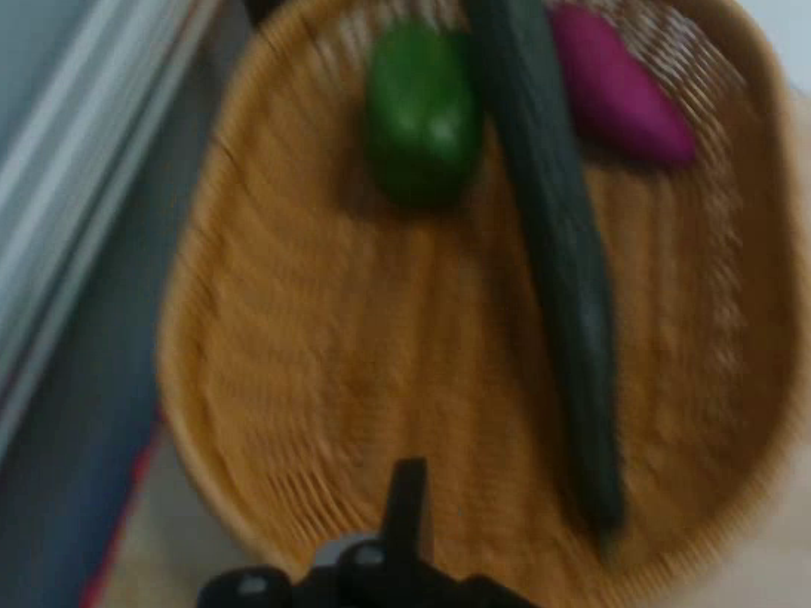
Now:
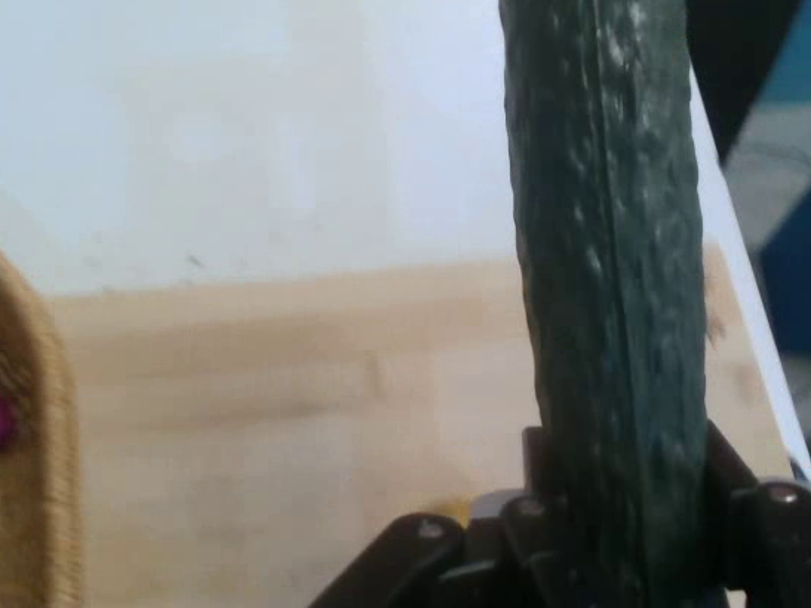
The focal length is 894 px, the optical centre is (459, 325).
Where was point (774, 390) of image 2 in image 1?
out of view
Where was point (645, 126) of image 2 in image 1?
out of view
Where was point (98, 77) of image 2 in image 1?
out of view
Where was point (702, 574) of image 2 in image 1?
out of view
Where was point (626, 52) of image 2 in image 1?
out of view
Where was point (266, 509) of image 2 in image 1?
out of view
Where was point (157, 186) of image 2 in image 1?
[773, 24]
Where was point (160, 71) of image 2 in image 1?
out of view
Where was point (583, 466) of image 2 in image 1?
out of view
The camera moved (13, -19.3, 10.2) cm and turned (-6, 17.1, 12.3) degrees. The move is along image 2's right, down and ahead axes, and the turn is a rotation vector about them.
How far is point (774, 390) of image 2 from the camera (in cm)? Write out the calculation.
Same point in image 1: out of view, so can't triangulate
Depth ~ 43.8 cm
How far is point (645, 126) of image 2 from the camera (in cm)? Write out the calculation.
Same point in image 1: out of view, so can't triangulate
Depth ~ 14.5 cm
